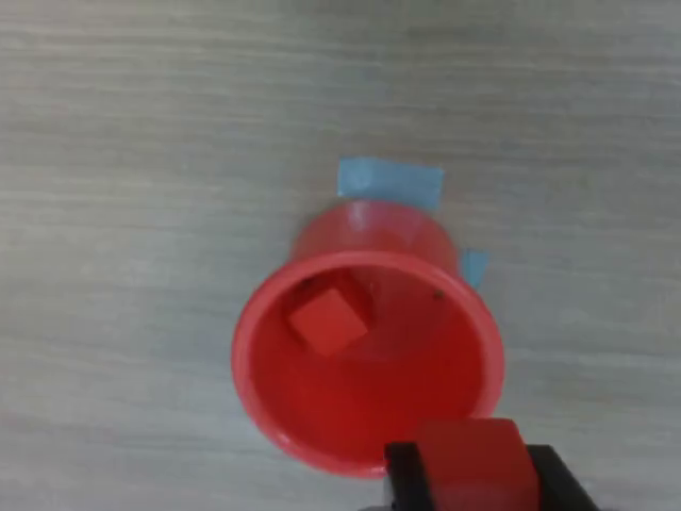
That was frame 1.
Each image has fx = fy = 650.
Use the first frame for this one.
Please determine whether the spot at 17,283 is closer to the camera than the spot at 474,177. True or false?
False.
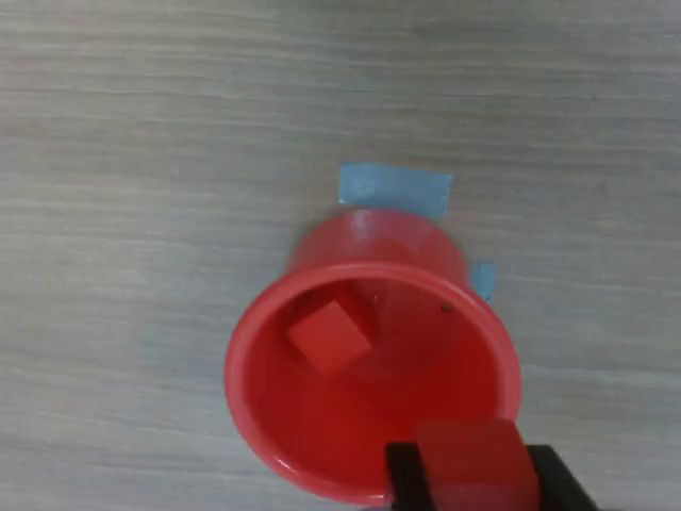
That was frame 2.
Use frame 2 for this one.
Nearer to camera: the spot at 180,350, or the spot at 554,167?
The spot at 554,167.
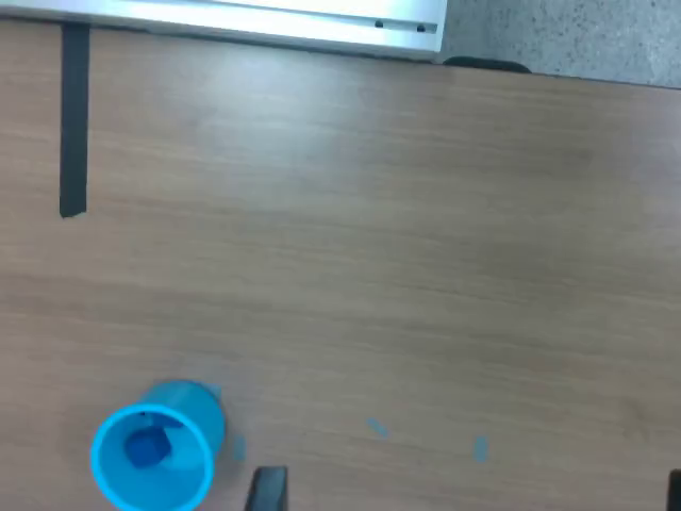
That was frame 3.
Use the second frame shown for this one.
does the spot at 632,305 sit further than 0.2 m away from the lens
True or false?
True.
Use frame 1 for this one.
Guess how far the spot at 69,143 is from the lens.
About 0.279 m.
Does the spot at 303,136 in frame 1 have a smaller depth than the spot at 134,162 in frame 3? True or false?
True.
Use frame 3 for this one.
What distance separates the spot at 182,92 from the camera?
About 0.535 m.
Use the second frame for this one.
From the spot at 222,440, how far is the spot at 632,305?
About 0.196 m.
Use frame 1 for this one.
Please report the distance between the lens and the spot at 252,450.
About 0.342 m.
